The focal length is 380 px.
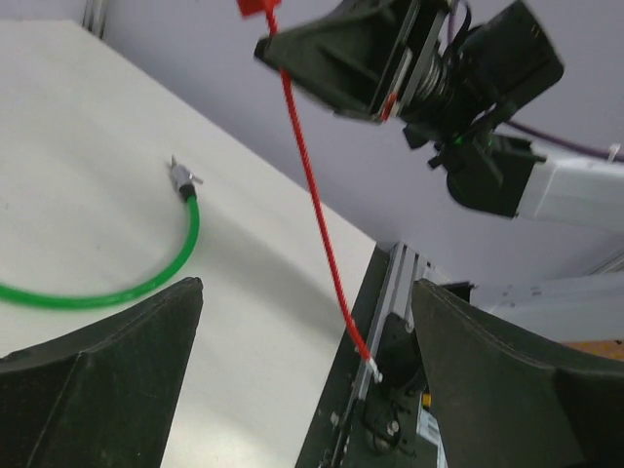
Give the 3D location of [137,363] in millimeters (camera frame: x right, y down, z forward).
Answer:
(-45, 31, 96)

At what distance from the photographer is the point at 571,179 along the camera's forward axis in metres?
0.307

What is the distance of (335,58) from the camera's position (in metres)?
0.239

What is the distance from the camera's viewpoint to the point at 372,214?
0.757 meters

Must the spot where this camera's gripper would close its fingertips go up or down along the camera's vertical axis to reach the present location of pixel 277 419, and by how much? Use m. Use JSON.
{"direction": "down", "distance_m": 0.163}

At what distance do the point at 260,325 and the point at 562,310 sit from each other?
0.316 metres

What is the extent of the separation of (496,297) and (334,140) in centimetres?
42.1

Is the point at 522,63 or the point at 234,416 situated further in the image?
the point at 234,416

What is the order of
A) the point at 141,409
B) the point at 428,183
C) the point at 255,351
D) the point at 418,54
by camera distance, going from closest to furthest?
1. the point at 141,409
2. the point at 418,54
3. the point at 255,351
4. the point at 428,183

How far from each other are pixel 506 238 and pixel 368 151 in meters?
0.304

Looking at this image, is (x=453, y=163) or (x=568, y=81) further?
(x=568, y=81)

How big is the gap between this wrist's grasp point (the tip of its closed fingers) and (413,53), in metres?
0.191

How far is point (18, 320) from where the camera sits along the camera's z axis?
1.044 feet

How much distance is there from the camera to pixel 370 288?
63.5cm

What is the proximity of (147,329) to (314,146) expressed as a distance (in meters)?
0.656

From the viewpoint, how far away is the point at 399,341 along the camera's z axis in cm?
49.4

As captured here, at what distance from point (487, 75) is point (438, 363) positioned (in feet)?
0.839

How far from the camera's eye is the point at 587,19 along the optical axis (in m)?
0.514

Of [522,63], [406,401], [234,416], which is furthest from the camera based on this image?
[406,401]

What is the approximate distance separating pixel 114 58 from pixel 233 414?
0.651 meters

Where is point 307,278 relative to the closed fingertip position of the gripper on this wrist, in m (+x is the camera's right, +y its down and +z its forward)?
(-0.006, 0.037, 0.399)

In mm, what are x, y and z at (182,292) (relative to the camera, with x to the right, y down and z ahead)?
(-45, 18, 129)

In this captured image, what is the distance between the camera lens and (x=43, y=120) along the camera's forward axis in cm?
48.5

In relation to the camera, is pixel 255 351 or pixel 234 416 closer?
pixel 234 416

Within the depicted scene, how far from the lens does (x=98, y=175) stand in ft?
1.551

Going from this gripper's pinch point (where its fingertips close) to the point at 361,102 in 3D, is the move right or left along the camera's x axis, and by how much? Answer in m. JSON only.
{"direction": "right", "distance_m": 0.035}

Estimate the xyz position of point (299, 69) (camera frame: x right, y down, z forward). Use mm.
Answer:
(-9, -103, 228)
